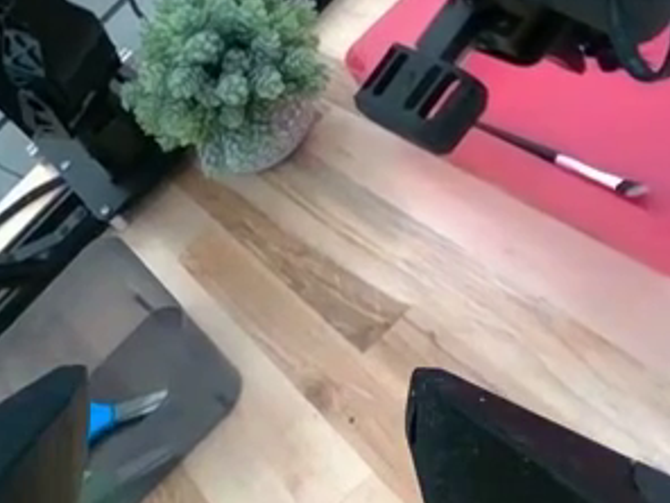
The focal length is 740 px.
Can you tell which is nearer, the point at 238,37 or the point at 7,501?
the point at 7,501

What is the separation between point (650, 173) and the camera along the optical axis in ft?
1.479

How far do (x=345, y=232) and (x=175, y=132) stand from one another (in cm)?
13.8

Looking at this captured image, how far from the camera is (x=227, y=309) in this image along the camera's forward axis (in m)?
0.530

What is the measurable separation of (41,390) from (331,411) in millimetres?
367

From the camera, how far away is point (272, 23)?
50.3 cm

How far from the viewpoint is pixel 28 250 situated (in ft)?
2.035

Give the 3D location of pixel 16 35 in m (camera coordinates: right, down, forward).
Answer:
(-0.228, -0.157, 0.504)

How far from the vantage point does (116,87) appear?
1.978 feet

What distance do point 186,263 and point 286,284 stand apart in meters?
0.101

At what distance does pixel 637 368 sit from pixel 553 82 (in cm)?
20.7

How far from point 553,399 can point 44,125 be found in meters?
0.434

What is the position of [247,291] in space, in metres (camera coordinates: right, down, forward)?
(-0.064, 0.029, 0.531)

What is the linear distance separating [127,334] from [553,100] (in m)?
0.335

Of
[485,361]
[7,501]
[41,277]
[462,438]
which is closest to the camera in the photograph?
[7,501]

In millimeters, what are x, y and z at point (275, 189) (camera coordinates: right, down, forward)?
(-48, -48, 579)

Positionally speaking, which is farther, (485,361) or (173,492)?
(173,492)

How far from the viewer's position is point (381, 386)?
44.3cm

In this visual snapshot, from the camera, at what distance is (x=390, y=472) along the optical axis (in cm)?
41.2

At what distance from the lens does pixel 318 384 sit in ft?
1.514

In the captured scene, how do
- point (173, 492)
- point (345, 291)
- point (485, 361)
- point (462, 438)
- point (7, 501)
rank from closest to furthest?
point (7, 501), point (462, 438), point (485, 361), point (173, 492), point (345, 291)

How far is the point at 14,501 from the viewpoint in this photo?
2.69 inches

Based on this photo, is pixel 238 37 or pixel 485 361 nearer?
pixel 485 361
